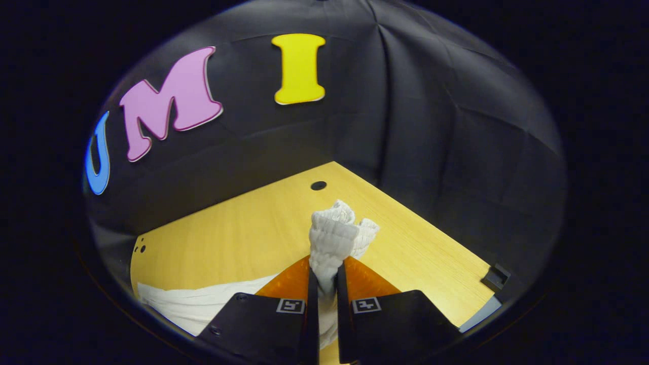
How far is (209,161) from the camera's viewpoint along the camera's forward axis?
354 mm

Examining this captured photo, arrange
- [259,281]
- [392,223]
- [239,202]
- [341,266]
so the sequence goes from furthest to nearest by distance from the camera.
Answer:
[239,202] > [392,223] > [259,281] > [341,266]

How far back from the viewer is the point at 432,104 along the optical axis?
408 millimetres

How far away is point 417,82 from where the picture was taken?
15.25 inches

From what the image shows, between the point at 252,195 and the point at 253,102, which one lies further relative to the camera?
the point at 252,195

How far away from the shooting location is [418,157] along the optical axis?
558 millimetres

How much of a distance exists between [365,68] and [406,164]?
45.0cm

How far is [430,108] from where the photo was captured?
1.382 feet

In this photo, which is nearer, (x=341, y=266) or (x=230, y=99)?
(x=341, y=266)

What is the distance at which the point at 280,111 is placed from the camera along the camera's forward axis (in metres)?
0.365

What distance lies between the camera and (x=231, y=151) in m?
0.373

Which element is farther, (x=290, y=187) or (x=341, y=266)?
(x=290, y=187)

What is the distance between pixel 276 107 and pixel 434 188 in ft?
2.140

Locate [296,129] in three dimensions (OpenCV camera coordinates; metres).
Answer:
(-0.080, -0.184, 0.427)

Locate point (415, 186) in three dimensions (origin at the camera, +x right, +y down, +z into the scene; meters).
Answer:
(0.384, -0.002, 0.625)

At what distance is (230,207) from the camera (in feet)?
1.647

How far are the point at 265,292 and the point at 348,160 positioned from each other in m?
0.596

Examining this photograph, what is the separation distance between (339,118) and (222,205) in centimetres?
53.8

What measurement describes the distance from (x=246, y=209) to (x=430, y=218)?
763 millimetres

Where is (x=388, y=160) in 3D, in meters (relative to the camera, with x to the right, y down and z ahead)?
(0.270, -0.128, 0.657)

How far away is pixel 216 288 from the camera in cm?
22.3

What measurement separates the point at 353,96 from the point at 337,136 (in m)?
0.164

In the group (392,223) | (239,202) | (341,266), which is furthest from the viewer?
(239,202)
